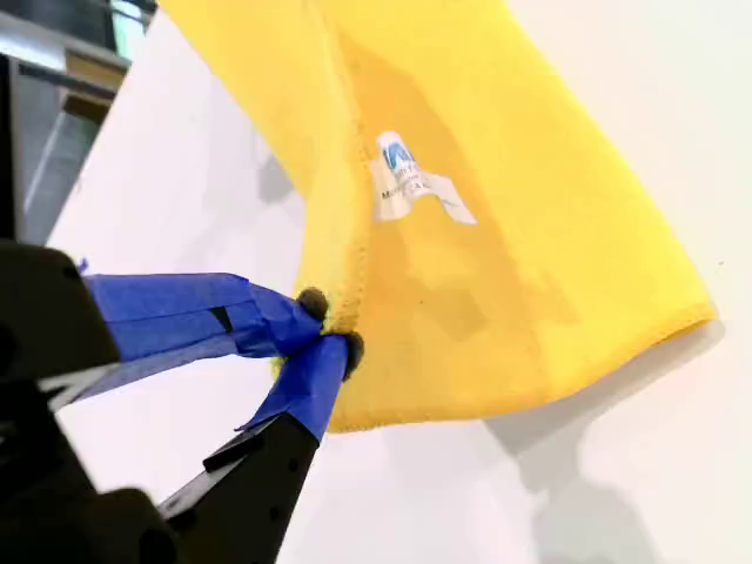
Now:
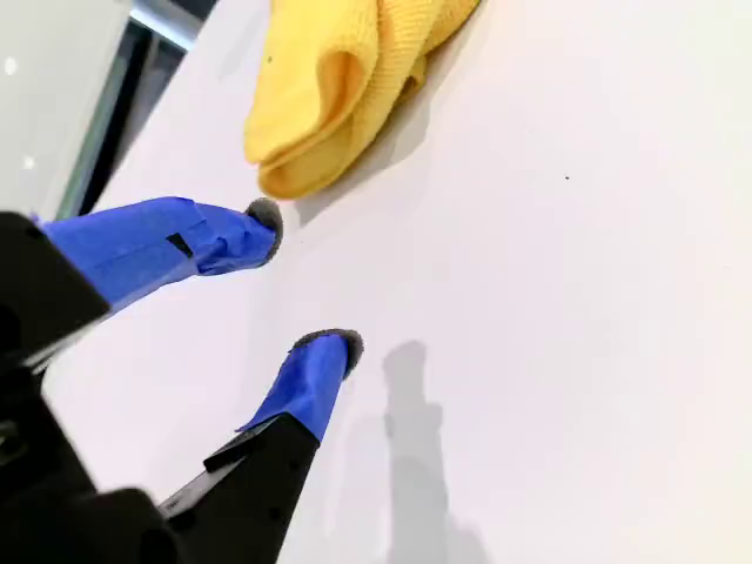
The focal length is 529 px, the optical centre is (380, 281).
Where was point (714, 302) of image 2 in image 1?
out of view
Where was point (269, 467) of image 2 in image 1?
on the gripper
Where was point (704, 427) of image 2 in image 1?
out of view
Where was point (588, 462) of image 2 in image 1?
out of view
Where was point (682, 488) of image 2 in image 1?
out of view
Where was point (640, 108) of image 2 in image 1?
out of view
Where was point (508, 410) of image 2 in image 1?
[710, 470]
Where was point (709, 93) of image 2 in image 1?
out of view
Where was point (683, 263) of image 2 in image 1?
out of view
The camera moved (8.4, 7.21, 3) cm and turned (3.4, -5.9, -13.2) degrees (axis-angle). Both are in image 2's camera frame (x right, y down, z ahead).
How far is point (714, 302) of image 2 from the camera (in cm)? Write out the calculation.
Same point in image 1: out of view, so can't triangulate
Depth ≈ 11.8 cm
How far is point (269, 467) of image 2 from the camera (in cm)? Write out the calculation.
Same point in image 1: it moves with the camera, so can't triangulate
Depth ≈ 9.0 cm
